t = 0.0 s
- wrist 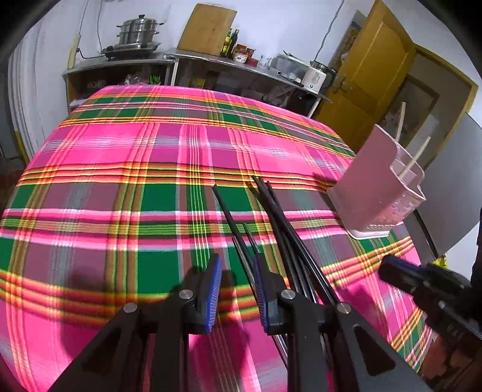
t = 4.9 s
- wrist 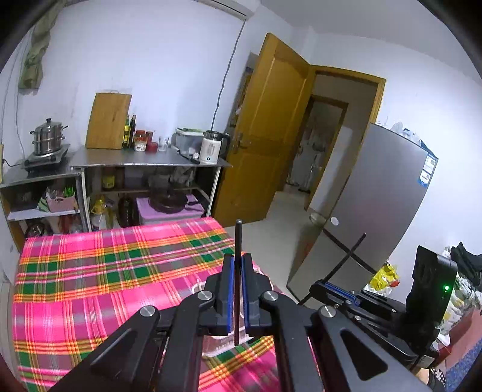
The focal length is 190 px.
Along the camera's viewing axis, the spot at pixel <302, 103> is 1.66 m out.
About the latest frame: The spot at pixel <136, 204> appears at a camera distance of 1.41 m.
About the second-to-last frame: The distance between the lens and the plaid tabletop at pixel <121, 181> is 0.17 m.
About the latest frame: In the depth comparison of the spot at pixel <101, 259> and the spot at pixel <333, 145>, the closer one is the spot at pixel <101, 259>.
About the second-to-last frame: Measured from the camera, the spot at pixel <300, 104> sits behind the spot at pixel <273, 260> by 1.20 m.
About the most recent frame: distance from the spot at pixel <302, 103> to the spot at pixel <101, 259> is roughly 2.09 m
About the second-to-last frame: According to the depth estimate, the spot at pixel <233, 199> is 0.20 m from the camera.
